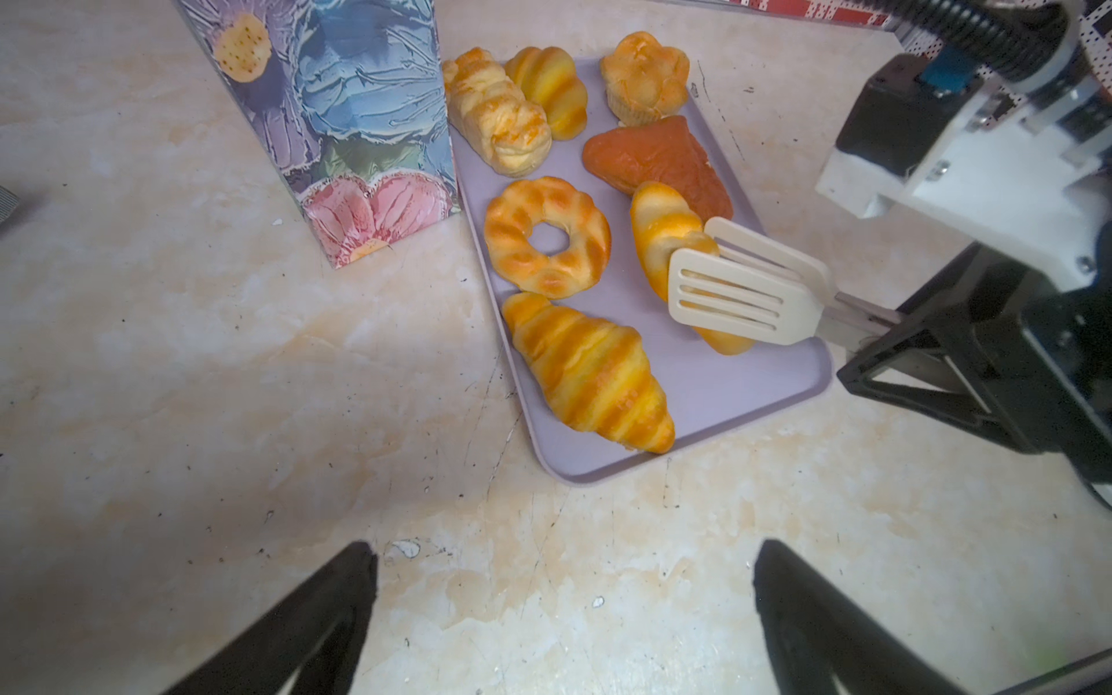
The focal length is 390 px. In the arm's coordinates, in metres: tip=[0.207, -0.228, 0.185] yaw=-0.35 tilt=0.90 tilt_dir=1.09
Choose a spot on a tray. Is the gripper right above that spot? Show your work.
Tray: pixel (721, 397)
Where the gripper would land: (515, 544)
Gap right in the picture ≈ 0.161 m
Gap up in the picture ≈ 0.099 m
Picture right, in the arm's axes = (cos(yaw), sin(yaw)) = (cos(-0.35), sin(-0.35)) = (0.939, -0.343)
Picture up, in the arm's axes = (-sin(yaw), cos(yaw)) = (0.343, 0.939)
Move = gap right × picture right + gap up × picture up = 0.161 × (0.939, -0.343) + 0.099 × (0.343, 0.939) = (0.185, 0.038) m
New position = tip + move = (0.207, -0.228) + (0.185, 0.038) = (0.392, -0.190) m
Length of the move = √(0.185² + 0.038²) = 0.189 m
Lined up (within 0.02 m)? 0.189 ≥ 0.02, so no
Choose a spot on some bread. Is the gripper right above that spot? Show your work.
Bread: pixel (500, 114)
Where the gripper would land: (515, 544)
Gap right in the picture ≈ -0.030 m
Gap up in the picture ≈ 0.301 m
Picture right, in the arm's axes = (cos(yaw), sin(yaw)) = (cos(-0.35), sin(-0.35)) = (0.939, -0.343)
Picture up, in the arm's axes = (-sin(yaw), cos(yaw)) = (0.343, 0.939)
Move = gap right × picture right + gap up × picture up = -0.030 × (0.939, -0.343) + 0.301 × (0.343, 0.939) = (0.075, 0.293) m
New position = tip + move = (0.207, -0.228) + (0.075, 0.293) = (0.282, 0.065) m
Length of the move = √(0.075² + 0.293²) = 0.302 m
Lined up (within 0.02 m)? 0.302 ≥ 0.02, so no
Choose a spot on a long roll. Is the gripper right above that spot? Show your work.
Long roll: pixel (662, 235)
Where the gripper would land: (515, 544)
Gap right in the picture ≈ 0.085 m
Gap up in the picture ≈ 0.177 m
Picture right, in the arm's axes = (cos(yaw), sin(yaw)) = (cos(-0.35), sin(-0.35)) = (0.939, -0.343)
Picture up, in the arm's axes = (-sin(yaw), cos(yaw)) = (0.343, 0.939)
Move = gap right × picture right + gap up × picture up = 0.085 × (0.939, -0.343) + 0.177 × (0.343, 0.939) = (0.141, 0.137) m
New position = tip + move = (0.207, -0.228) + (0.141, 0.137) = (0.348, -0.091) m
Length of the move = √(0.141² + 0.137²) = 0.197 m
Lined up (within 0.02 m)? 0.197 ≥ 0.02, so no
